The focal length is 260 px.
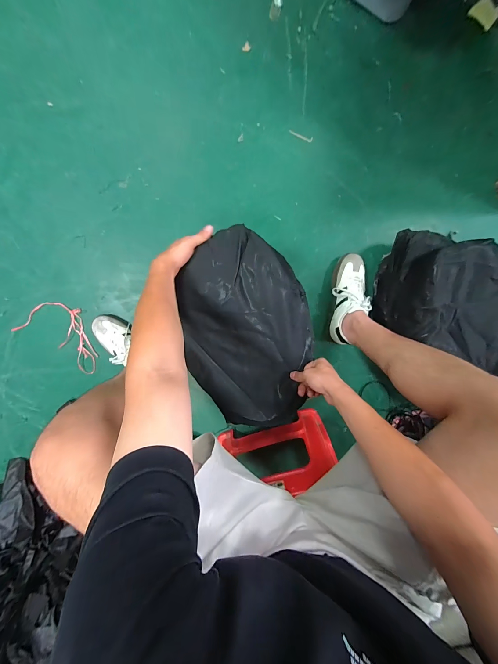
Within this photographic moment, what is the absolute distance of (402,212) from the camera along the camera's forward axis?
79.9cm

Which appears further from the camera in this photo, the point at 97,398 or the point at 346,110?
the point at 346,110

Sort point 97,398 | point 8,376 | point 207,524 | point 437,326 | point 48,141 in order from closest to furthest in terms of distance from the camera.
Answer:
1. point 207,524
2. point 97,398
3. point 437,326
4. point 48,141
5. point 8,376

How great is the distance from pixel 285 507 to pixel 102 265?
0.799m

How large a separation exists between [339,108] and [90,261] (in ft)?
2.820

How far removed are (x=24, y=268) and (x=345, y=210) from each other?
38.88 inches

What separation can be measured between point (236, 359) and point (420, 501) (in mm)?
386

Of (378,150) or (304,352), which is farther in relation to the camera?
(378,150)

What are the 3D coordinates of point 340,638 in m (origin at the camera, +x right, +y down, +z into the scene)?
(0.079, 0.266, 0.223)

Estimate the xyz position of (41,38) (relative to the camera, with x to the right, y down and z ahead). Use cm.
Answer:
(-57.1, -80.9, 70.7)

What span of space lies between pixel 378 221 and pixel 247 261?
0.508 meters

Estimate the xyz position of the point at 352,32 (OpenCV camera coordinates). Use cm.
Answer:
(29.0, -83.6, 71.6)

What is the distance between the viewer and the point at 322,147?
29.38 inches

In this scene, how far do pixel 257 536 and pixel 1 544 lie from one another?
0.907m

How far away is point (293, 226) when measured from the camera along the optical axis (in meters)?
0.779

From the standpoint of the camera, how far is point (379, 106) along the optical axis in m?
0.746

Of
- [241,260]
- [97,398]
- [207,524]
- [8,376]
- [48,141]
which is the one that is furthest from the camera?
[8,376]

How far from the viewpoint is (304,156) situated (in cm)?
74.9

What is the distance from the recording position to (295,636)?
0.199 metres

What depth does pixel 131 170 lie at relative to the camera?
74.4 centimetres

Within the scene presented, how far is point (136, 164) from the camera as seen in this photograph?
742mm

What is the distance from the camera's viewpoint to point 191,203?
761mm

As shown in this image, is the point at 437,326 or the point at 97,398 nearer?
the point at 97,398
